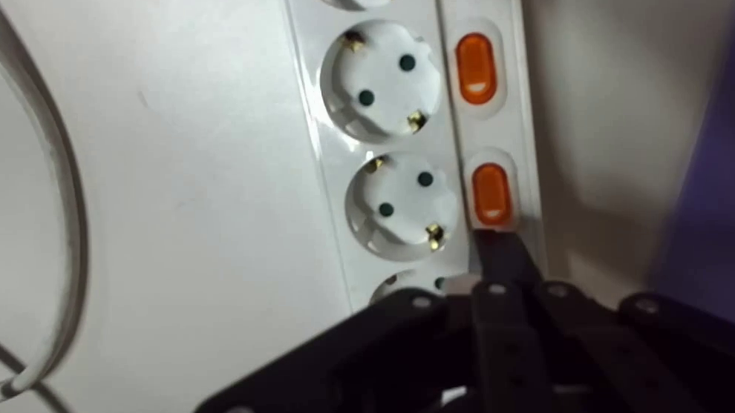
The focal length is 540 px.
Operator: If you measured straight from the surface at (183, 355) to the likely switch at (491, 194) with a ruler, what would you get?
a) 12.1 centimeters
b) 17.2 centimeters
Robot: b
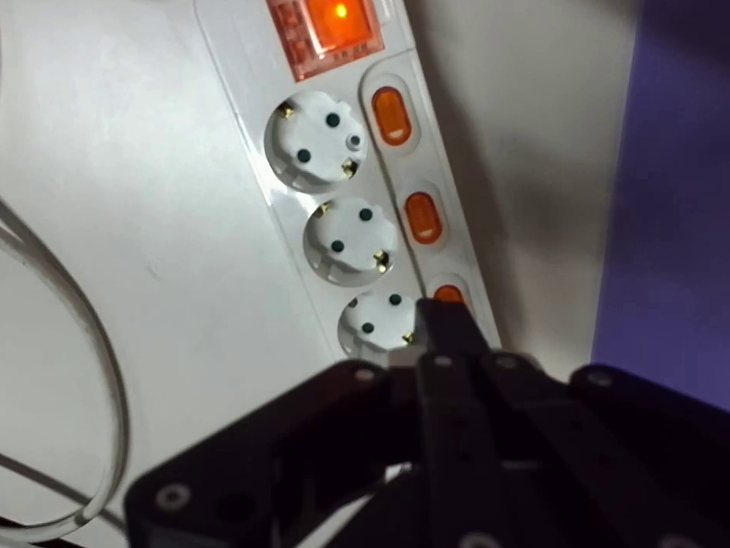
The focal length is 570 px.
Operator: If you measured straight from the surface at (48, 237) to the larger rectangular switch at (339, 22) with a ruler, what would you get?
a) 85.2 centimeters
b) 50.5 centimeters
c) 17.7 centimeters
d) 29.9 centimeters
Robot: c
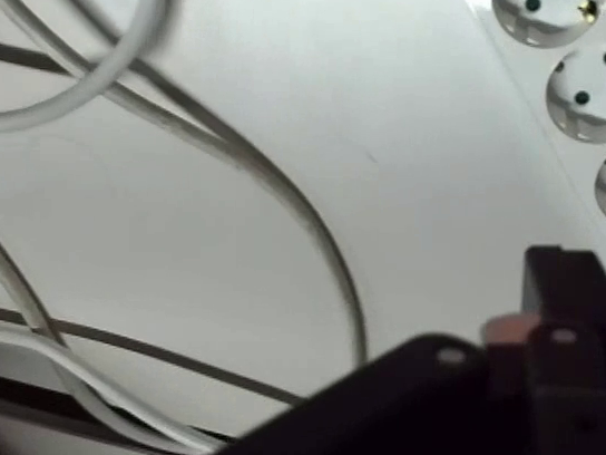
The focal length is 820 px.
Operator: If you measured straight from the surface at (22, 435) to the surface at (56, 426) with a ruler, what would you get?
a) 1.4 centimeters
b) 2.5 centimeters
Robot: b
